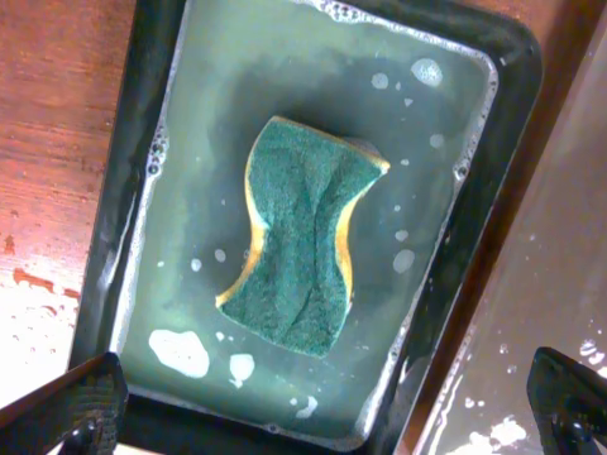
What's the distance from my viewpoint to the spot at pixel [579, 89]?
0.219 meters
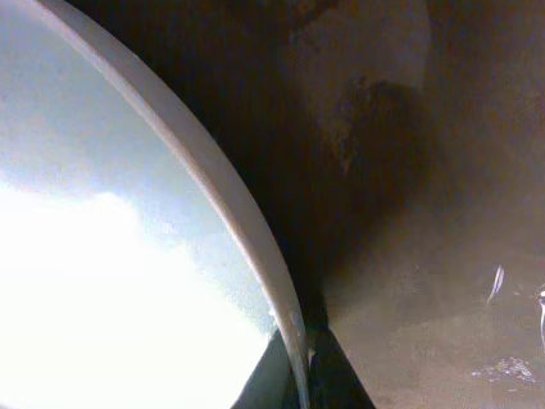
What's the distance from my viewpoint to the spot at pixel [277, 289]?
0.084 meters
